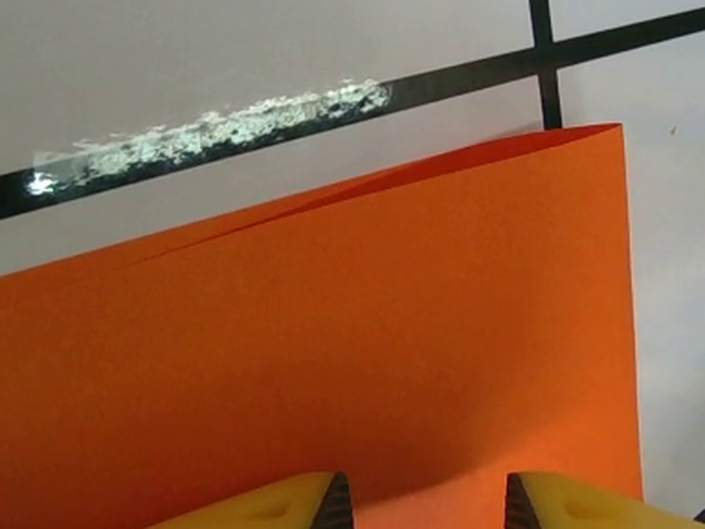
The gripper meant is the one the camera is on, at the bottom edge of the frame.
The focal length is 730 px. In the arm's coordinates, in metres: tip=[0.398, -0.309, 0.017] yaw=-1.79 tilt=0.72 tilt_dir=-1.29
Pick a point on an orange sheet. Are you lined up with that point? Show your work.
Orange sheet: at (412, 327)
Where the gripper would land if lowered straight down: (411, 494)
Error right in the picture: about -0.001 m
Error up in the picture: about 0.023 m
Picture right, in the arm's axes = (cos(yaw), sin(yaw)) = (cos(-1.79), sin(-1.79)) = (-0.217, -0.976)
Picture up, in the arm's axes = (-sin(yaw), cos(yaw)) = (0.976, -0.217)
Move = error right * picture right + error up * picture up = -0.001 * (-0.217, -0.976) + 0.023 * (0.976, -0.217) = (0.023, -0.004) m
New position = tip + move = (0.398, -0.309) + (0.023, -0.004) = (0.421, -0.313) m
Length of the move = sqrt(0.023^2 + (-0.004)^2) = 0.023 m
Lined up (within 0.02 m)? 0.023 >= 0.02, so no
